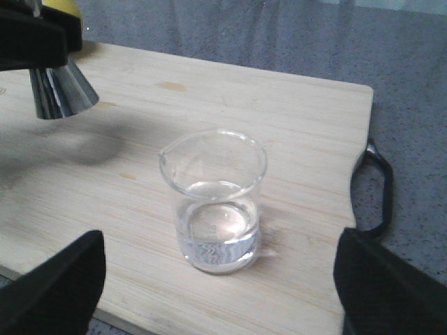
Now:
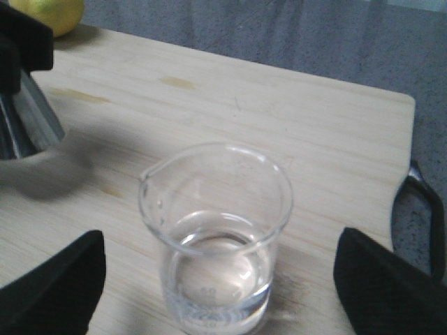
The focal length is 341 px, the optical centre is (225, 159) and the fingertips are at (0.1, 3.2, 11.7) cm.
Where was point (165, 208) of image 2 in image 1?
[177, 175]
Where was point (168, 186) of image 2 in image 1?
[178, 161]
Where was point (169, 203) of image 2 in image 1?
[179, 173]
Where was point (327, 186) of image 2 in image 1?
[300, 161]
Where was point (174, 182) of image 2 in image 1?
[182, 159]
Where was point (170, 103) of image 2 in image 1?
[167, 104]
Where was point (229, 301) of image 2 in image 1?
[227, 239]
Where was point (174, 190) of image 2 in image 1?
[182, 164]
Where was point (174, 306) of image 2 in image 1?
[187, 248]
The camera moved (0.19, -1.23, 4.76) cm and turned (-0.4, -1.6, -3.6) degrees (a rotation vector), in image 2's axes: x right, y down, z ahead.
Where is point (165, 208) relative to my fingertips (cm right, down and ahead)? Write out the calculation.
Match in image 1: (177, 175)
Lens distortion: small
Corrected for the turn = (177, 175) rotated by (0.4, 1.6, 3.6) degrees = (186, 170)
Shift in y = 170 − 208 = -38 px
Pixels from centre = 170 − 159 = 11 px
Depth = (focal length × move down − pixels from centre × move ahead) ÷ shift = (341 × (-1.23) − 11 × 4.76) ÷ (-38) = (-419.43 − 52.36) ÷ (-38) = -471.79 ÷ (-38) = 12.4 cm
Right of the camera = (x − centre x) × depth ÷ focal length = (165 − 225) × 12.4 ÷ 341 = -2.2 cm
Down from the camera = (y − centre y) × depth ÷ focal length = (208 − 159) × 12.4 ÷ 341 = 1.8 cm
From the fingertips = (right, down, depth) − fingertips = (-2.2, 1.8, 12.4) − (0.1, 3.2, 11.7) = (-2.3, -1.4, 0.7) cm
If I closed now, would that point be between the fingertips? maybe
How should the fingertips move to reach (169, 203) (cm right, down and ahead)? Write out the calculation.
Match in image 1: (179, 173)
Lens distortion: small
Corrected for the turn = (179, 173) rotated by (0.4, 1.6, 3.6) degrees = (188, 168)
Shift in y = 168 − 203 = -35 px
Pixels from centre = 168 − 159 = 9 px
Depth = (focal length × move down − pixels from centre × move ahead) ÷ shift = (341 × (-1.23) − 9 × 4.76) ÷ (-35) = (-419.43 − 42.84) ÷ (-35) = -462.27 ÷ (-35) = 13.2 cm
Right of the camera = (x − centre x) × depth ÷ focal length = (169 − 225) × 13.2 ÷ 341 = -2.2 cm
Down from the camera = (y − centre y) × depth ÷ focal length = (203 − 159) × 13.2 ÷ 341 = 1.7 cm
From the fingertips = (right, down, depth) − fingertips = (-2.2, 1.7, 13.2) − (0.1, 3.2, 11.7) = (-2.3, -1.5, 1.5) cm
If I closed now, would that point be between the fingertips? no
